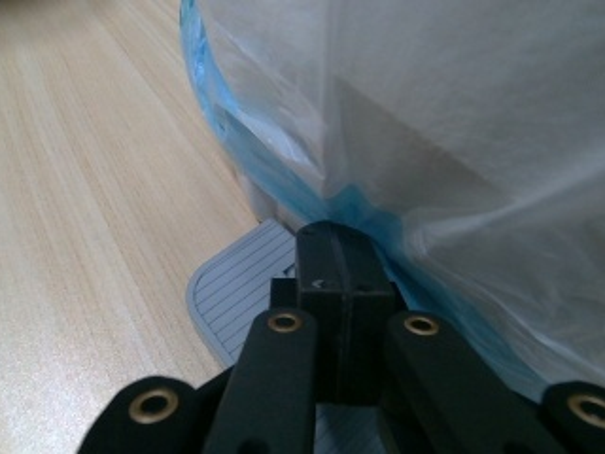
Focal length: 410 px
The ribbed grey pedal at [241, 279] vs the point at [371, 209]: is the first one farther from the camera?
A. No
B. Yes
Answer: B.
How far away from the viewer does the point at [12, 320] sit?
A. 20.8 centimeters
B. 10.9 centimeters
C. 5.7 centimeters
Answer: B.
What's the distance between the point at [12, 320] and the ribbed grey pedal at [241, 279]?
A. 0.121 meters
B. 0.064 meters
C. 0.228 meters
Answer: B.
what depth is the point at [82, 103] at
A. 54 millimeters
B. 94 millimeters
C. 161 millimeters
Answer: C.
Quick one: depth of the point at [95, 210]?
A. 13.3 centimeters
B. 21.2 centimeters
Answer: A.
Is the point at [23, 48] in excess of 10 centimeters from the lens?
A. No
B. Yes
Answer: B.
